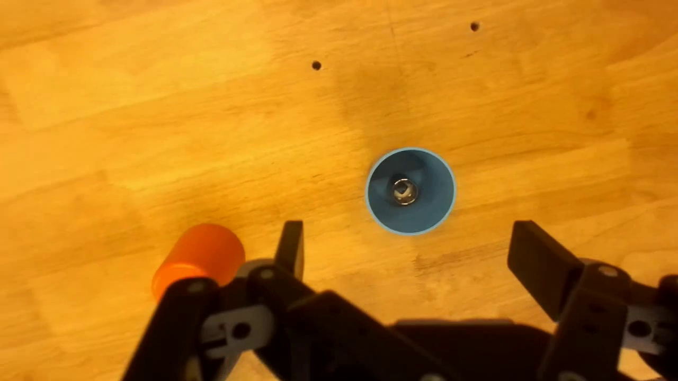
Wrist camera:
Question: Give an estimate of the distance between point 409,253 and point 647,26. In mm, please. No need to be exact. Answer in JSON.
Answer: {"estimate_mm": 323}

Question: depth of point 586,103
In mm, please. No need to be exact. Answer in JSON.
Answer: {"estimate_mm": 394}

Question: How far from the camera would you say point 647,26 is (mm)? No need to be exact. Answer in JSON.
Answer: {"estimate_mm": 378}

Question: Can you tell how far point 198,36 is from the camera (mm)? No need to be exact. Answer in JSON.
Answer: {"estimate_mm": 382}

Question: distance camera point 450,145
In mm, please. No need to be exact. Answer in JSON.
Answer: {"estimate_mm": 405}

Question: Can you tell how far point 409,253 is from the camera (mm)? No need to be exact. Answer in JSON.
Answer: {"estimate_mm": 431}

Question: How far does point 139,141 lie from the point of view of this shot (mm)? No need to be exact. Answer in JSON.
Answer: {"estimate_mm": 405}

